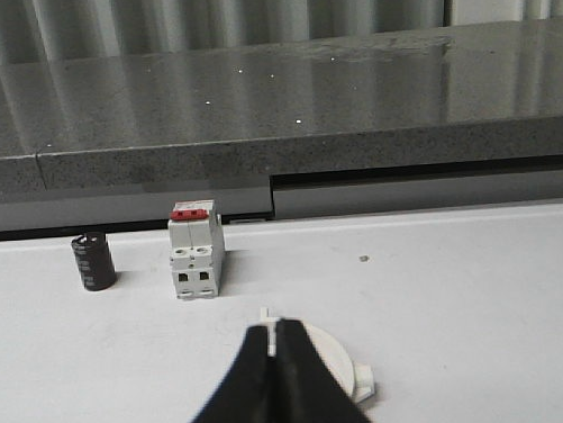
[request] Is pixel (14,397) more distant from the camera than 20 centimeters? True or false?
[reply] true
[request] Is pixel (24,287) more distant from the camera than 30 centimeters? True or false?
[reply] true
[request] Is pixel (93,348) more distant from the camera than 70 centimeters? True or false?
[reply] false
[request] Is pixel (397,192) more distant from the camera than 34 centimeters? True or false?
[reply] true
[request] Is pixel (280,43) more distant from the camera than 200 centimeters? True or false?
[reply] false
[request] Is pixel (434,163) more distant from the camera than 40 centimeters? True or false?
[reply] true
